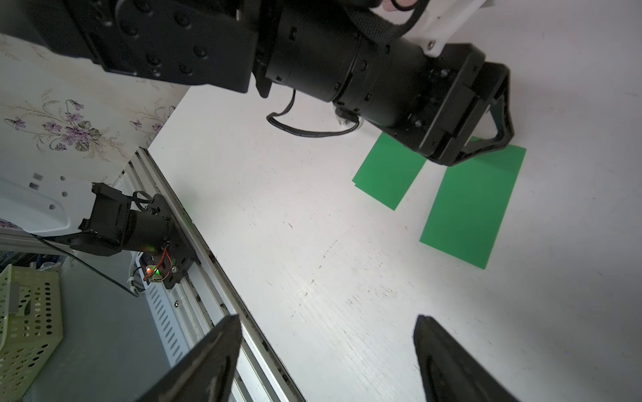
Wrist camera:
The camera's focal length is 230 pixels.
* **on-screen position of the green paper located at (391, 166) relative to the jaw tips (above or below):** above
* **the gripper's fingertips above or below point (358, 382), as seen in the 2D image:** above
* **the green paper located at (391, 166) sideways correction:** 8.1 centimetres to the right
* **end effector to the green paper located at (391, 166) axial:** 20.2 centimetres
